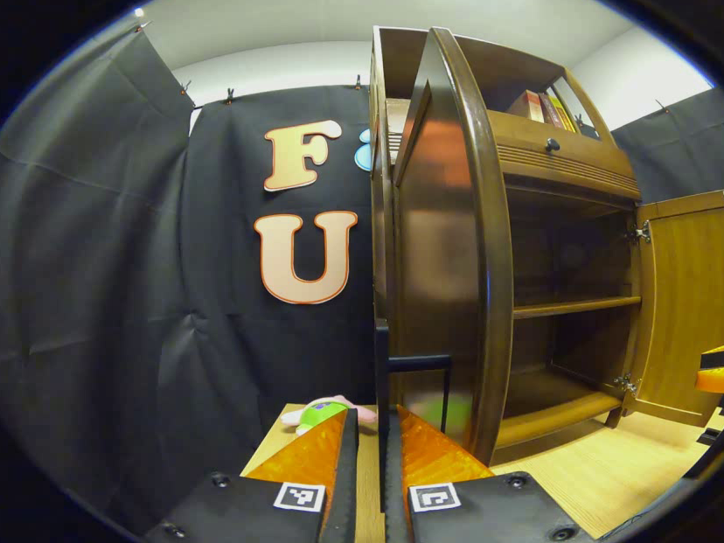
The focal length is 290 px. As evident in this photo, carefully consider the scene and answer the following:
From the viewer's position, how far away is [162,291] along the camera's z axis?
0.69 metres

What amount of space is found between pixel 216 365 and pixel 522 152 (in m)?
1.06

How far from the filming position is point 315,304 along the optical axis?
2.864 ft

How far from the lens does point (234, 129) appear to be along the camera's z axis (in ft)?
2.99

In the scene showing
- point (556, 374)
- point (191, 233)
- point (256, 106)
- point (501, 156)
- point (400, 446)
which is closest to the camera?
point (400, 446)

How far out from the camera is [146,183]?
0.63 m

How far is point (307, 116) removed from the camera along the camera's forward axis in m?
0.91

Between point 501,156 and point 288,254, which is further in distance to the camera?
point 288,254

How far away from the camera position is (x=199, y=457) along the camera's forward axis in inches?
23.47

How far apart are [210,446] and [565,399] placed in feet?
3.56

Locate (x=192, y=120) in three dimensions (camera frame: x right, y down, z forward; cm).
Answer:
(-73.6, -75.1, 87.8)

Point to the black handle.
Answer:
[385, 383]

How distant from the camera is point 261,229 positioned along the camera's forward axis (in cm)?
86.8

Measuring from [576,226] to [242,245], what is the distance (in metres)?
1.06

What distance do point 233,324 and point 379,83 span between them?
0.91m

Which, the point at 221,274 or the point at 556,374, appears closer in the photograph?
the point at 556,374

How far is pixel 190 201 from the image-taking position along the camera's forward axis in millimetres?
829

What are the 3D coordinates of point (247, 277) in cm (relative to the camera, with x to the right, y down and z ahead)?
(-39.1, 2.1, 89.3)
